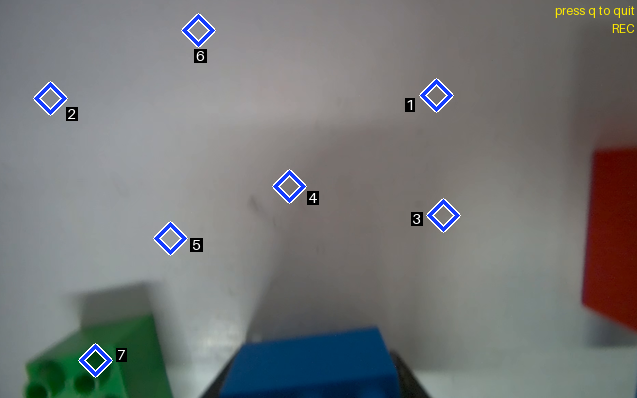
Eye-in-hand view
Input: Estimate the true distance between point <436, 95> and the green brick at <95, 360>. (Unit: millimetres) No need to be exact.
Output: 157 mm
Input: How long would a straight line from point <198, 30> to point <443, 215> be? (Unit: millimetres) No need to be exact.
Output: 122 mm
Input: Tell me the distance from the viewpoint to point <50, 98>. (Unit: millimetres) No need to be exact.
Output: 89 mm
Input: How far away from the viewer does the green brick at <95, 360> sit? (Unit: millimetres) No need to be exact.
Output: 80 mm
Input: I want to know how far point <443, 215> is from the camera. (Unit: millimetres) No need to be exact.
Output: 97 mm
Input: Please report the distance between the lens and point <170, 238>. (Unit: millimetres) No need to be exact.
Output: 94 mm
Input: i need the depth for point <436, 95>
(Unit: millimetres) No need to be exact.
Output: 94 mm
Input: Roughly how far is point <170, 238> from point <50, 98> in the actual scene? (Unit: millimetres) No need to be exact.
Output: 69 mm
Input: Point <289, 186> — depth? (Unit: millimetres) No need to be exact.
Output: 95 mm
